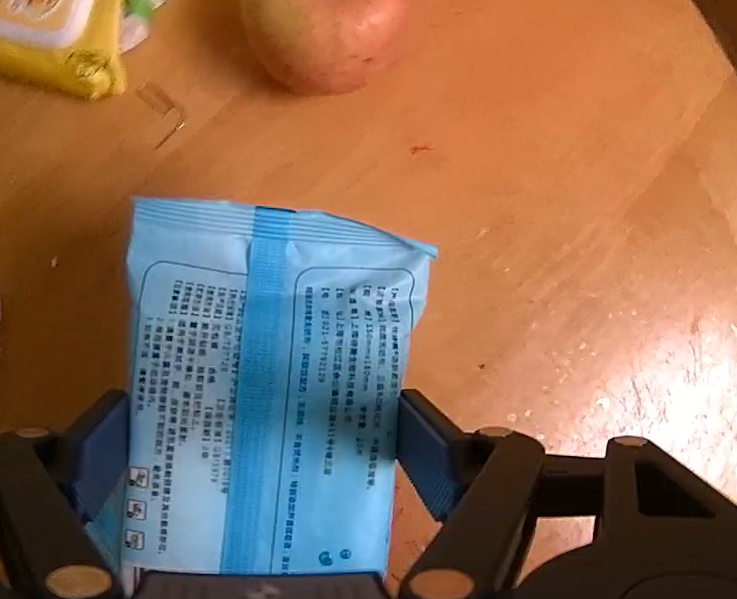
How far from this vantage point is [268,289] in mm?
136

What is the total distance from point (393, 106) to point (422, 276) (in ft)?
0.518

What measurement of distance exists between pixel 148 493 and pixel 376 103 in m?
0.210

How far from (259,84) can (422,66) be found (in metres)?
0.078

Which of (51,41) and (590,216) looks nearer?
(51,41)

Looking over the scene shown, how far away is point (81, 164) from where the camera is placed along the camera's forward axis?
26.6cm

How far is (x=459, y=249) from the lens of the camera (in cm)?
27.8

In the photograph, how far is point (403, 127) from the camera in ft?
0.914

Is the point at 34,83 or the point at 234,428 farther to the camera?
the point at 34,83

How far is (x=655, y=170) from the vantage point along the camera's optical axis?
0.947ft

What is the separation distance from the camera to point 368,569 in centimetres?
13.4

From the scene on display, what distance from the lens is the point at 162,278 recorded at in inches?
5.19

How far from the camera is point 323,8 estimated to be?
8.30 inches

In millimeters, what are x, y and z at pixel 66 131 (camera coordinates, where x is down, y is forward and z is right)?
(-82, 266, -145)

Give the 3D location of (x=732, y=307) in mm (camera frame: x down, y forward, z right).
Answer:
(7, 289, 196)

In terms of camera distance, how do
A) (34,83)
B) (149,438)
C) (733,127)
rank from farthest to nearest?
1. (733,127)
2. (34,83)
3. (149,438)

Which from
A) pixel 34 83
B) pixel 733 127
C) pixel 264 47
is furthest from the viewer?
pixel 733 127

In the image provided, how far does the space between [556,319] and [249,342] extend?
0.185m

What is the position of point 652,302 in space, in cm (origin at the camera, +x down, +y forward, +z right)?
(0.3, 28.5, 14.2)

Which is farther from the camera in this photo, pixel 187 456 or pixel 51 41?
pixel 51 41

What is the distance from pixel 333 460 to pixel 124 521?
0.049 meters

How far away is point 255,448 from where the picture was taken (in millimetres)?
131
